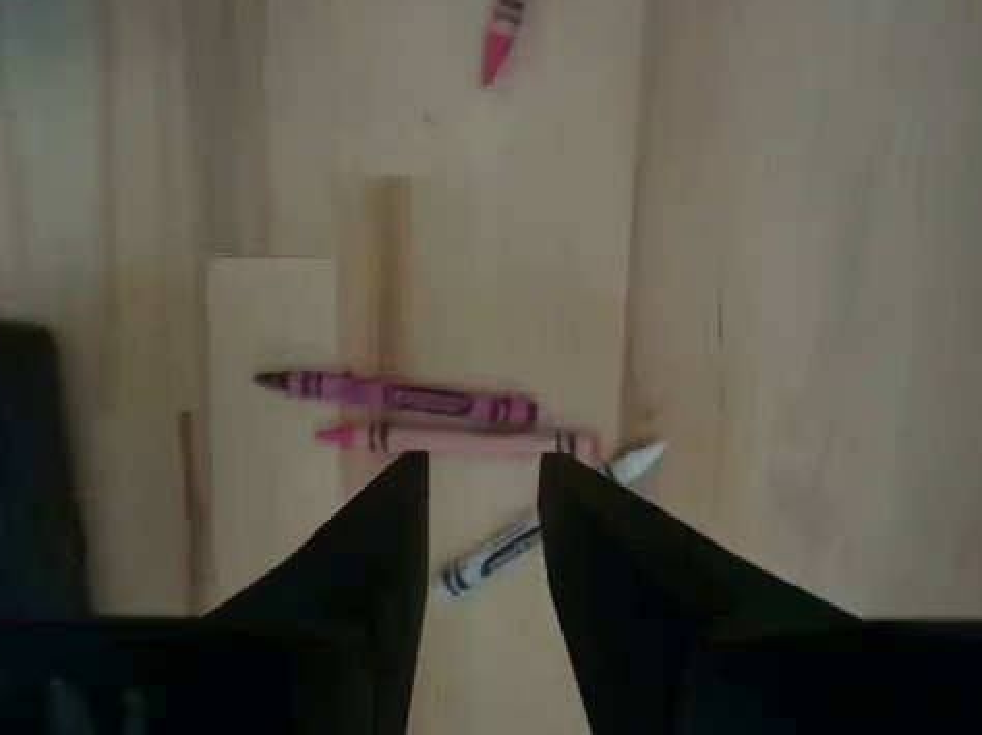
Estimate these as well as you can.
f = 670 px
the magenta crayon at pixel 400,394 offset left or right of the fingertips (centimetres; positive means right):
-2.2
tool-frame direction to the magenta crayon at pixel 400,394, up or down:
down
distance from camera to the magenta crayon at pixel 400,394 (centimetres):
21.6
